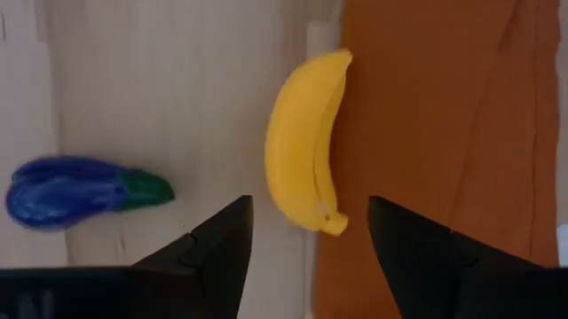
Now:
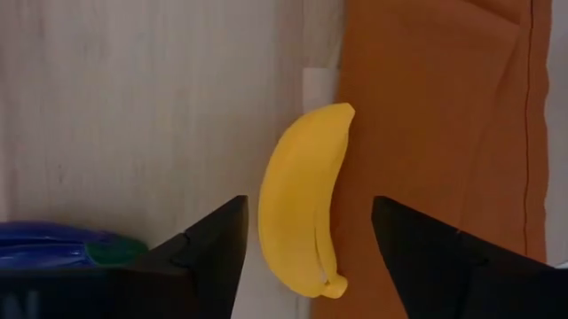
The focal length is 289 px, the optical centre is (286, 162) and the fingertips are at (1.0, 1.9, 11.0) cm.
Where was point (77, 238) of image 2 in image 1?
[111, 170]
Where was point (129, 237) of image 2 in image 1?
[154, 174]
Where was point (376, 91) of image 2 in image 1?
[375, 40]
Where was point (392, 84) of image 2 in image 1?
[391, 33]
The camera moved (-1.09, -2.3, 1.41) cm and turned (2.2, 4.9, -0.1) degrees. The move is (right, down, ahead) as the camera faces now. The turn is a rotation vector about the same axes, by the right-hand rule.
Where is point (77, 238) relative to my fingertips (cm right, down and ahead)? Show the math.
Match in image 1: (111, 170)
Lens distortion: small
With the camera's turn undone = (111, 170) rotated by (-2.2, -4.9, 0.1) degrees = (75, 182)
Shift in y = 182 − 238 = -56 px
Pixels from centre = 182 − 162 = 20 px
Depth = (focal length × move down − pixels from centre × move ahead) / shift = (289 × (-2.3) − 20 × 1.41) / (-56) = (-664.7 − 28.2) / (-56) = -692.9 / (-56) = 12.4 cm
Right of the camera = (x − centre x) × depth / focal length = (77 − 286) × 12.4 / 289 = -9.0 cm
Down from the camera = (y − centre y) × depth / focal length = (238 − 162) × 12.4 / 289 = 3.3 cm
Offset = (right, down, depth) − fingertips = (-9.0, 3.3, 12.4) − (1.0, 1.9, 11.0) = (-10.0, 1.4, 1.4) cm
Between the fingers? no
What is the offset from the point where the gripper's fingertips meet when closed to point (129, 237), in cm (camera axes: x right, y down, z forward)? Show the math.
Match in image 1: (154, 174)
Lens distortion: small
With the camera's turn undone = (154, 174) rotated by (-2.2, -4.9, 0.1) degrees = (122, 186)
Shift in y = 186 − 237 = -51 px
Pixels from centre = 186 − 162 = 24 px
Depth = (focal length × move down − pixels from centre × move ahead) / shift = (289 × (-2.3) − 24 × 1.41) / (-51) = (-664.7 − 33.84) / (-51) = -698.54 / (-51) = 13.7 cm
Right of the camera = (x − centre x) × depth / focal length = (129 − 286) × 13.7 / 289 = -7.4 cm
Down from the camera = (y − centre y) × depth / focal length = (237 − 162) × 13.7 / 289 = 3.6 cm
Offset = (right, down, depth) − fingertips = (-7.4, 3.6, 13.7) − (1.0, 1.9, 11.0) = (-8.4, 1.7, 2.7) cm
Between the fingers? no
